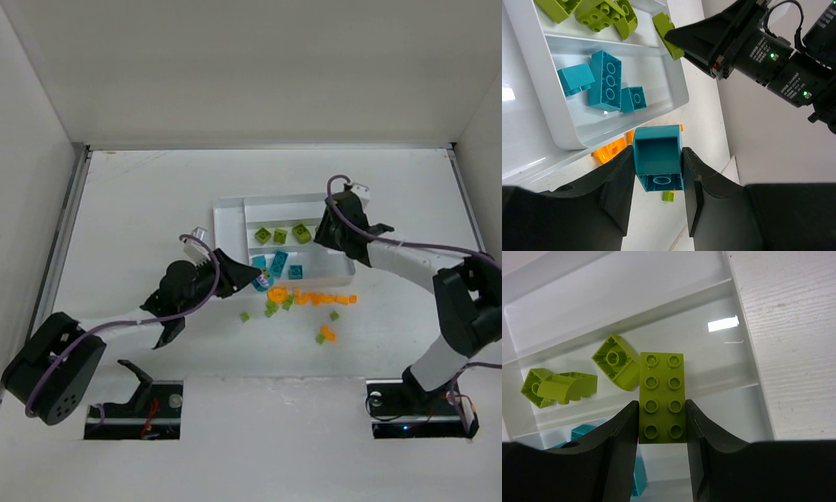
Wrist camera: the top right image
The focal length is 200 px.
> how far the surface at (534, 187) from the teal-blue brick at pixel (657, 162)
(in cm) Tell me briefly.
Best guess: 12.0 cm.
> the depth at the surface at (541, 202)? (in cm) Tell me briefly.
4.1 cm from the camera.
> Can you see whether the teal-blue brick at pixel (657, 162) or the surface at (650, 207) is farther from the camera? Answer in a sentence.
That would be the surface at (650, 207).
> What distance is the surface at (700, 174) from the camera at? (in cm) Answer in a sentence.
Its depth is about 9.1 cm.
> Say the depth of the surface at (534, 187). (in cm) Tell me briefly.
17.8 cm, roughly.
